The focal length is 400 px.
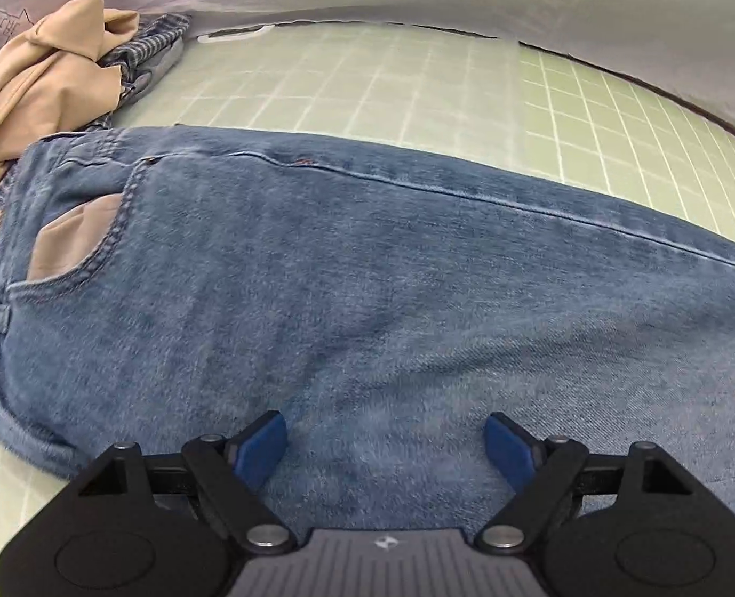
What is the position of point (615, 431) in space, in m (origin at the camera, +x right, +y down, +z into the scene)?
(0.111, 0.058, 0.147)

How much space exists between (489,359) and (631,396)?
76 millimetres

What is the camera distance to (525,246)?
0.627 feet

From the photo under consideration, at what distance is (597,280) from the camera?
184 mm

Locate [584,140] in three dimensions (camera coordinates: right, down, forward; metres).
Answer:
(0.171, -0.129, 0.267)

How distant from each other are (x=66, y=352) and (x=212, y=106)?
9.72 inches

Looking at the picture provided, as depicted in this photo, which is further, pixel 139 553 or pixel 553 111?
pixel 553 111

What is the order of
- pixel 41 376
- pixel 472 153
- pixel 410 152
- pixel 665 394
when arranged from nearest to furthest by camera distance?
pixel 41 376 < pixel 665 394 < pixel 410 152 < pixel 472 153

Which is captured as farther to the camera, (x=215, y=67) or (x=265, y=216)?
(x=215, y=67)

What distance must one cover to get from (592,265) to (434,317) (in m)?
0.096

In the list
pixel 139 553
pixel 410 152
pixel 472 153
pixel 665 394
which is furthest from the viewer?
pixel 472 153

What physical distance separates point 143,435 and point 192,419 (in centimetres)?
2.1

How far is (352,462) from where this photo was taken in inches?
5.59

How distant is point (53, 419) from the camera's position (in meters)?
0.117

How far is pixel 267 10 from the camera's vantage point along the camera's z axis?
0.360m

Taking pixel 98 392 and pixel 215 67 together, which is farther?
pixel 215 67

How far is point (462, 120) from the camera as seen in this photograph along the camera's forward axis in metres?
0.272

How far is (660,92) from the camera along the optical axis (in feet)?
1.088

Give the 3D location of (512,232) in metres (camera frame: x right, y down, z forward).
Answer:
(0.074, -0.035, 0.194)

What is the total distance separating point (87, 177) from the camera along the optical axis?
0.170 meters

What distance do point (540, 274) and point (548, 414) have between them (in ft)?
0.232

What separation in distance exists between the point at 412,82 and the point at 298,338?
0.249 metres

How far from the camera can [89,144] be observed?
0.186 metres
